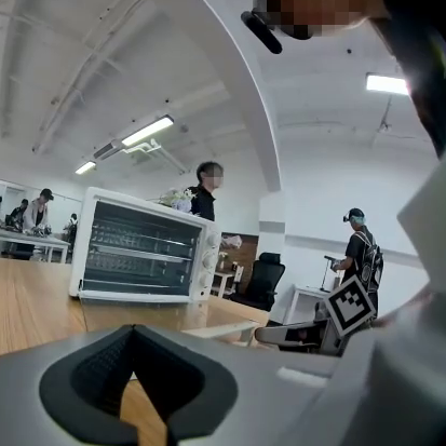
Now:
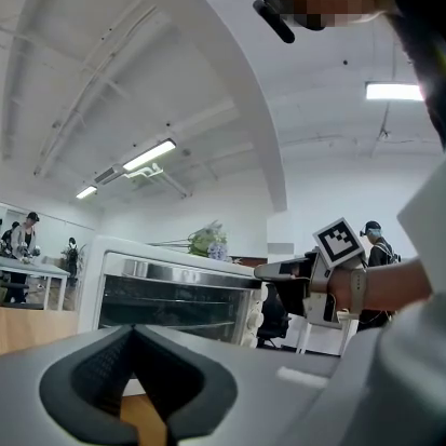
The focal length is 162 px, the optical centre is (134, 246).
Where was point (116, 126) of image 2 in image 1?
[114, 102]
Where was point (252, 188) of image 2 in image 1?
[249, 167]
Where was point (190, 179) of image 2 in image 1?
[188, 156]
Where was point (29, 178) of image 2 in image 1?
[28, 155]
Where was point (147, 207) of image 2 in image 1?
[145, 183]
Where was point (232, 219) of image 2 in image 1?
[227, 197]
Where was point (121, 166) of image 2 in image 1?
[120, 142]
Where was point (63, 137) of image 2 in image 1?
[61, 113]
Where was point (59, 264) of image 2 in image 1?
[61, 238]
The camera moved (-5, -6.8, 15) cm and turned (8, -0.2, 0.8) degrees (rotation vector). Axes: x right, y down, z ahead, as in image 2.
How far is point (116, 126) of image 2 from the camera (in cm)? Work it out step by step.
In image 1: (114, 102)
Lens distortion: too large to triangulate
Estimated depth ≈ 276.5 cm
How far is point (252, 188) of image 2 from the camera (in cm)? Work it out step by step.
In image 1: (249, 167)
Lens distortion: too large to triangulate
Estimated depth ≈ 271.9 cm
